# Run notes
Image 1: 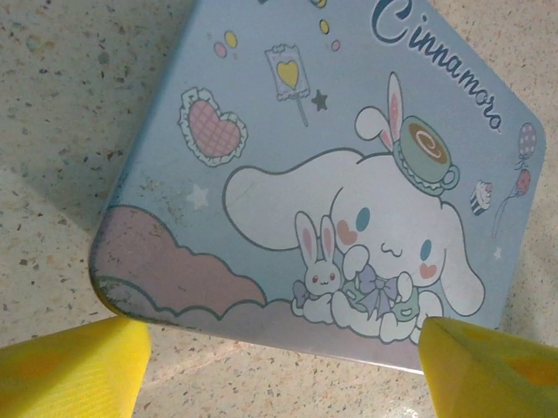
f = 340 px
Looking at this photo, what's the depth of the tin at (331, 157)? 103 millimetres
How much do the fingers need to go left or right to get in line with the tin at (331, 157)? Right: 14 millimetres
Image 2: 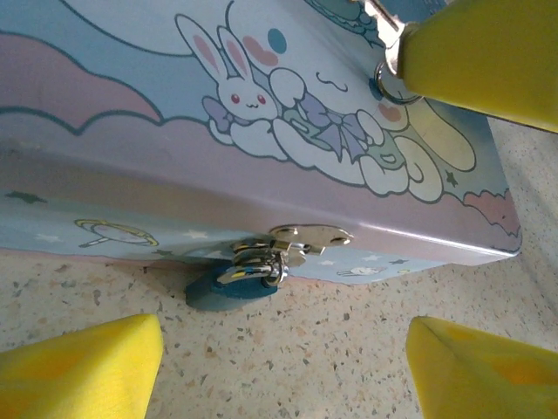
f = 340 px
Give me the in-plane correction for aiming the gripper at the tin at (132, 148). Left: 25 millimetres, up: 57 millimetres
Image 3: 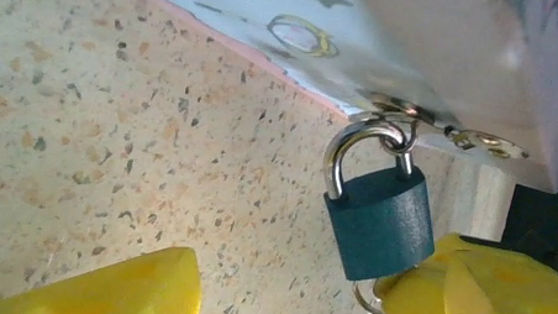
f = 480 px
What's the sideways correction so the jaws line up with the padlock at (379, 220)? Right: 14 millimetres
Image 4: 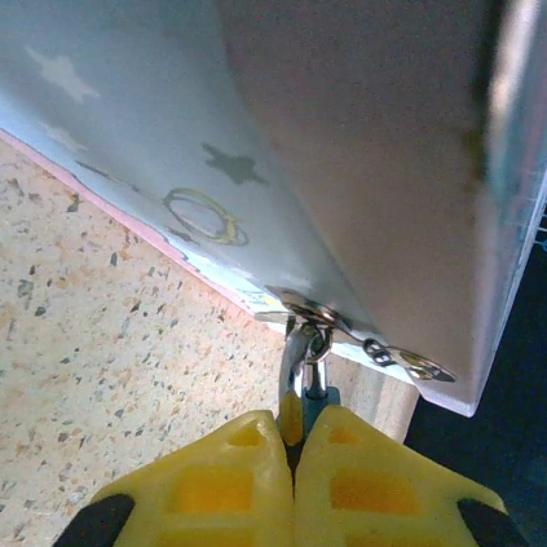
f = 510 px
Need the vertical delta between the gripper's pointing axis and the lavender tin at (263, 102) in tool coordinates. Up: 62 millimetres
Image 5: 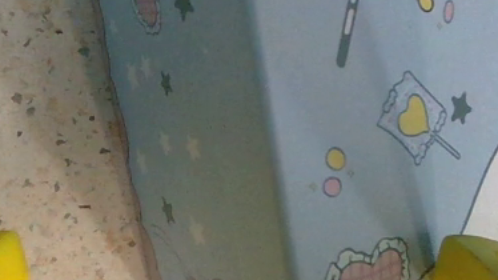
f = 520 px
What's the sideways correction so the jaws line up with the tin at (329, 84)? Right: 14 millimetres
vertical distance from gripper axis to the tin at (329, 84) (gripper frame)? Up: 36 millimetres
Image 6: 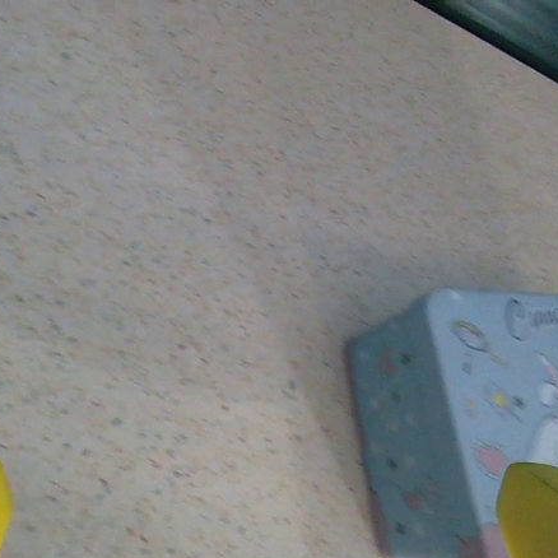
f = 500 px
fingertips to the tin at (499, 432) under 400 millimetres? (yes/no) Yes
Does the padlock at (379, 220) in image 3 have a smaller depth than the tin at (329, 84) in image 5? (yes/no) No
